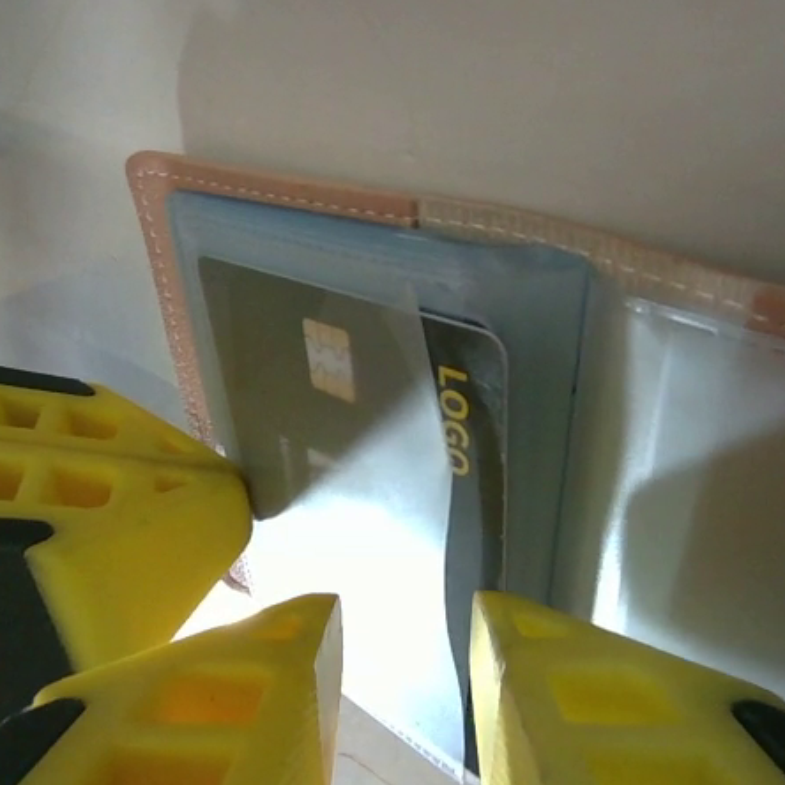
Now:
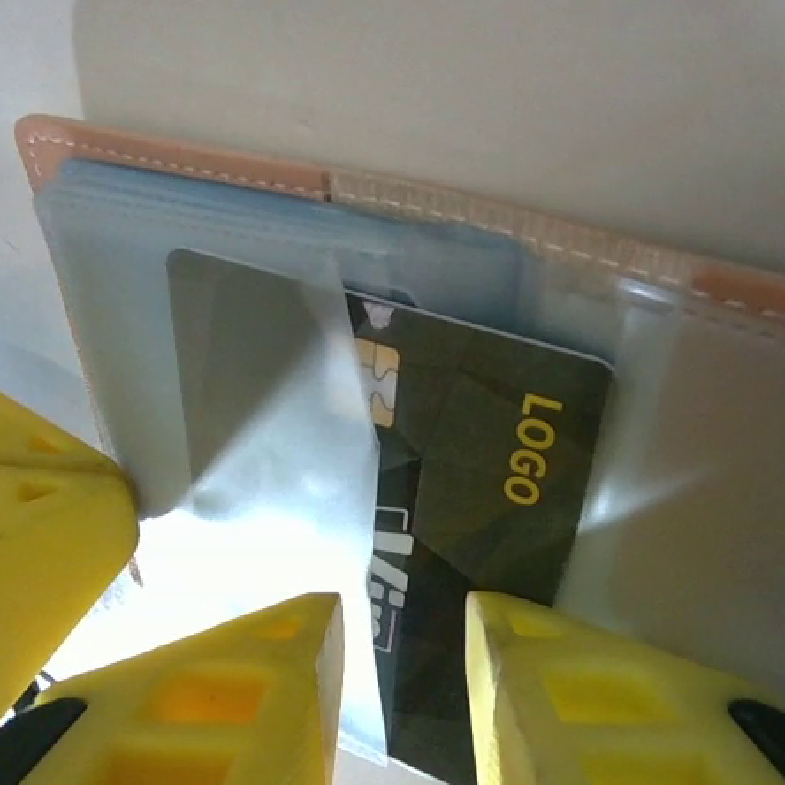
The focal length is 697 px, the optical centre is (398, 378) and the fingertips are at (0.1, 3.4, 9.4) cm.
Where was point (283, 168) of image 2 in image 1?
[373, 197]
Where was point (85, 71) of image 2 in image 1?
[193, 102]
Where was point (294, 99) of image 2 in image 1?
[395, 131]
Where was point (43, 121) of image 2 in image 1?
[152, 156]
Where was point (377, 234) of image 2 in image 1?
[455, 258]
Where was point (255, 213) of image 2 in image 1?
[343, 241]
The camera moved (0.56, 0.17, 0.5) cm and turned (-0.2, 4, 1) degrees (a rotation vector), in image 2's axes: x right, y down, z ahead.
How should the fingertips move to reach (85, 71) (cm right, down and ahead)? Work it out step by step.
Same point in image 1: (193, 102)
Lens distortion: small
Without the rotation = (193, 102) rotated by (0.2, -4, -1) degrees = (134, 97)
Shift in x = 134 - 85 = 49 px
Pixels from centre = 134 - 398 = -264 px
Depth = (focal length * move right - pixels from centre * move ahead) / shift = (697 * 0.56 - (-264) * 0.5) / 49 = (390.32 - (-132)) / 49 = 522.32 / 49 = 10.7 cm
Right of the camera = (x - centre x) * depth / focal length = (85 - 398) * 10.7 / 697 = -4.8 cm
Down from the camera = (y - centre y) * depth / focal length = (71 - 378) * 10.7 / 697 = -4.7 cm
From the fingertips = (right, down, depth) - fingertips = (-4.8, -4.7, 10.7) - (0.1, 3.4, 9.4) = (-4.9, -8.1, 1.3) cm
If I closed now, would that point be between the fingertips? no
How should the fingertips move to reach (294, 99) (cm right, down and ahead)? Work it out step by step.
Same point in image 1: (395, 131)
Lens distortion: small
Without the rotation = (395, 131) rotated by (0.2, -4, -1) degrees = (342, 128)
Shift in x = 342 - 294 = 48 px
Pixels from centre = 342 - 398 = -56 px
Depth = (focal length * move right - pixels from centre * move ahead) / shift = (697 * 0.56 - (-56) * 0.5) / 48 = (390.32 - (-28)) / 48 = 418.32 / 48 = 8.7 cm
Right of the camera = (x - centre x) * depth / focal length = (294 - 398) * 8.7 / 697 = -1.3 cm
Down from the camera = (y - centre y) * depth / focal length = (99 - 378) * 8.7 / 697 = -3.5 cm
From the fingertips = (right, down, depth) - fingertips = (-1.3, -3.5, 8.7) - (0.1, 3.4, 9.4) = (-1.4, -6.9, -0.7) cm
If I closed now, would that point be between the fingertips? no
